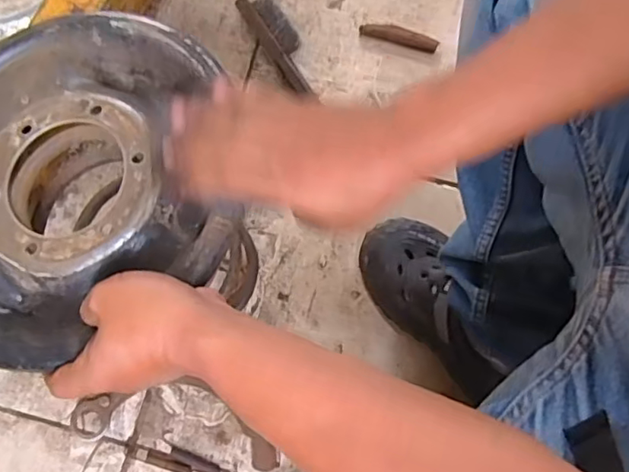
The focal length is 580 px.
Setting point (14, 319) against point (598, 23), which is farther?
point (14, 319)

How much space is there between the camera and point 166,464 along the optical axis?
25.19 inches

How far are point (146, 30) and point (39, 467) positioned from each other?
1.627 ft

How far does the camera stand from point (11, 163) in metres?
0.43

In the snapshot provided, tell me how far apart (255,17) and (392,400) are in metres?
0.64

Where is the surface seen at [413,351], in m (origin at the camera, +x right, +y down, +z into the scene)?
(0.114, 0.134, 0.677)

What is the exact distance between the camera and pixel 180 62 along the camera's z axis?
0.43m

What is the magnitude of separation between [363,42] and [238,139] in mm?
494

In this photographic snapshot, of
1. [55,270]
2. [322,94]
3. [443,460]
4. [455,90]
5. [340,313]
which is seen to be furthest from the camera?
[322,94]

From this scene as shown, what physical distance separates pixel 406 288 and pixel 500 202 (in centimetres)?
16.2

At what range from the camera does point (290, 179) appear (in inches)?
14.70

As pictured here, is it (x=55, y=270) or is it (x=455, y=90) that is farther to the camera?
(x=55, y=270)

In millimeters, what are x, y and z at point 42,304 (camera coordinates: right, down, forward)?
(-194, 48, 403)

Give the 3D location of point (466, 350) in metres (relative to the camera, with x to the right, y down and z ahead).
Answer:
(0.156, 0.119, 0.606)

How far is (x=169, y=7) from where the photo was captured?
2.698 feet

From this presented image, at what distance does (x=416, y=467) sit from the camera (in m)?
0.24

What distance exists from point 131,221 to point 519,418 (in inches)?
10.90

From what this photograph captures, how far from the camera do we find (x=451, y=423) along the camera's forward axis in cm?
26.6

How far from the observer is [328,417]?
0.893 feet

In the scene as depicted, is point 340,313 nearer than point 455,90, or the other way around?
point 455,90

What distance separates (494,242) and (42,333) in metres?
0.37

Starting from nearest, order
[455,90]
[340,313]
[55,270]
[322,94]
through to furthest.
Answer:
[455,90] → [55,270] → [340,313] → [322,94]

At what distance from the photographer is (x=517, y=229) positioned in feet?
1.69
